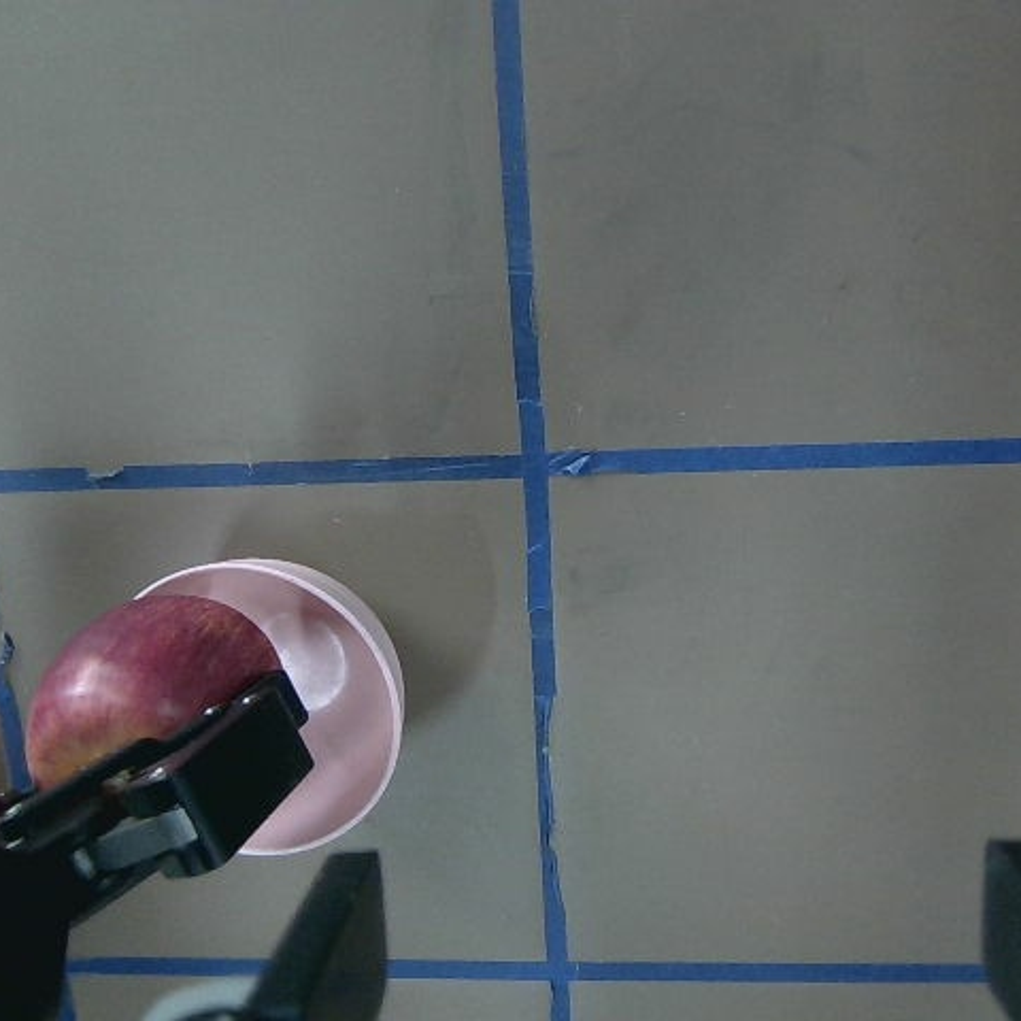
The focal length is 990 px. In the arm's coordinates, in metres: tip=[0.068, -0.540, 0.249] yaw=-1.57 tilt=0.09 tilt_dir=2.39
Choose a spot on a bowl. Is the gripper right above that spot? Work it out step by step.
Bowl: pixel (332, 643)
Where the gripper would land: (673, 555)
Error right in the image: about -0.145 m
Error up in the image: about -0.038 m
Image right, in the arm's axes = (cos(yaw), sin(yaw)) = (cos(-1.57), sin(-1.57)) = (0.001, -1.000)
Image up, in the arm's axes = (-sin(yaw), cos(yaw)) = (1.000, 0.001)
Move = error right * image right + error up * image up = -0.145 * (0.001, -1.000) + (-0.038) * (1.000, 0.001) = (-0.038, 0.145) m
New position = tip + move = (0.068, -0.540) + (-0.038, 0.145) = (0.030, -0.395) m
Distance to move = sqrt((-0.038)^2 + 0.145^2) = 0.150 m
Lined up (within 0.02 m)? 0.150 >= 0.02, so no
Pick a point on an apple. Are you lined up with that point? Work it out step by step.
Apple: pixel (147, 664)
Where the gripper would land: (673, 555)
Error right in the image: about -0.170 m
Error up in the image: about -0.014 m
Image right, in the arm's axes = (cos(yaw), sin(yaw)) = (cos(-1.57), sin(-1.57)) = (0.001, -1.000)
Image up, in the arm's axes = (-sin(yaw), cos(yaw)) = (1.000, 0.001)
Move = error right * image right + error up * image up = -0.170 * (0.001, -1.000) + (-0.014) * (1.000, 0.001) = (-0.014, 0.170) m
New position = tip + move = (0.068, -0.540) + (-0.014, 0.170) = (0.054, -0.370) m
Distance to move = sqrt((-0.014)^2 + 0.170^2) = 0.171 m
Lined up (within 0.02 m)? 0.171 >= 0.02, so no
